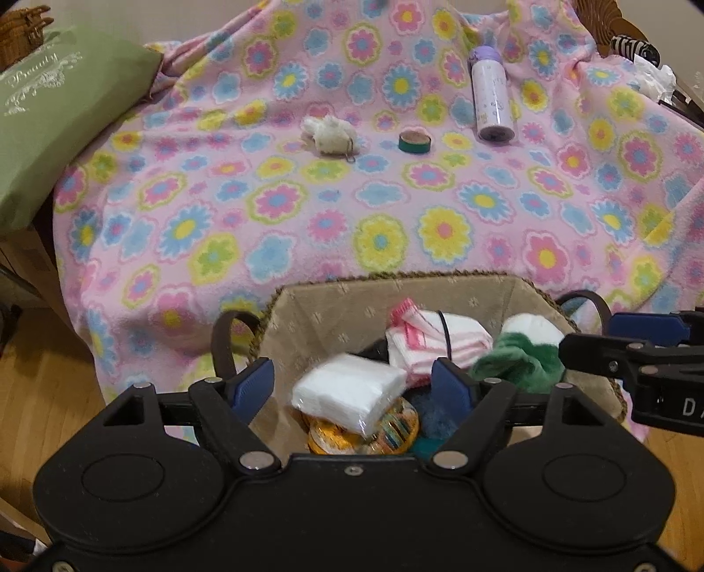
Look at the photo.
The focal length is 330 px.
Prompt: The spot at pixel (508, 247) — depth (centimeters)? Number only.
Response: 30.0

Prompt: Distance from camera to the spot at pixel (316, 225): does it exceed 70 cm? Write 1 for yes and 0 for no.
Response: 0

Prompt: How far apart are the spot at pixel (316, 225) and the spot at pixel (494, 271) in real space, point to point (centimeters)? Number only.
Response: 17.4

Prompt: For this image, determine the depth of the spot at pixel (240, 138). (in centimeters) Number only.
Response: 45.3

Prompt: How far would I have to move to get from the spot at pixel (240, 138) to the spot at pixel (180, 238) in a straight line (centimeters)? Number only.
Response: 22.9

